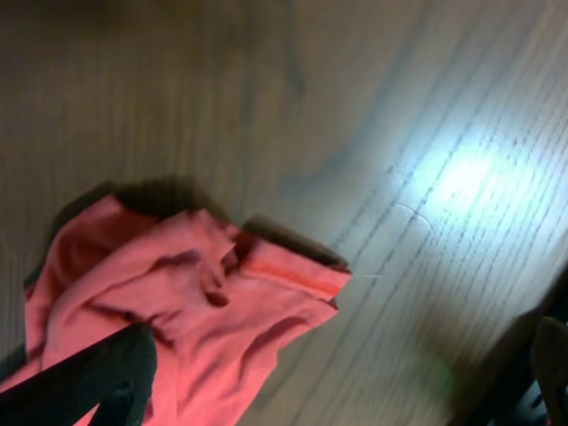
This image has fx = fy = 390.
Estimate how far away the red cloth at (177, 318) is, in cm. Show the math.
True span ≈ 14.7 cm
Edge pixels: (33, 287), (289, 342)
Apparent span = √((289 - 33)² + (342 - 287)²) = 262 px
Distance = focal length · true span / apparent span = 390 · 14.7 / 262 = 21.9 cm
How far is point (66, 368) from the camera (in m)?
0.069
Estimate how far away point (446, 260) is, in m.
0.244
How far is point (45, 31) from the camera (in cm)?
16.4
